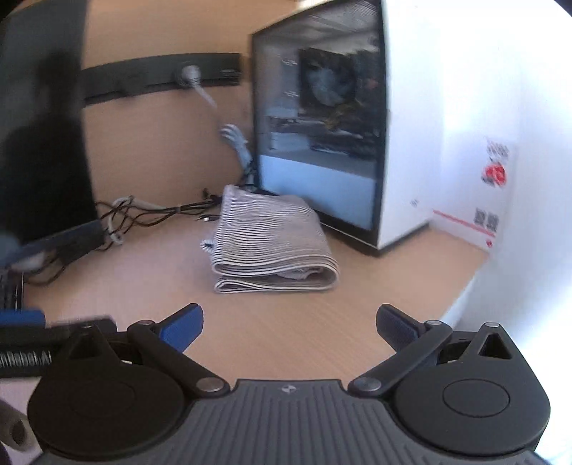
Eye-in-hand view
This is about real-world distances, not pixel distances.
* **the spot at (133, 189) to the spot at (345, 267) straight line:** 482 mm.
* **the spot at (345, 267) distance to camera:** 416 mm.
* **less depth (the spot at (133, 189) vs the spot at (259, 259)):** The spot at (259, 259).
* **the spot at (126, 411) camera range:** 44 mm.
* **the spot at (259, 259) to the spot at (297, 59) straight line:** 378 mm.
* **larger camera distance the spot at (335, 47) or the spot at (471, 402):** The spot at (335, 47).
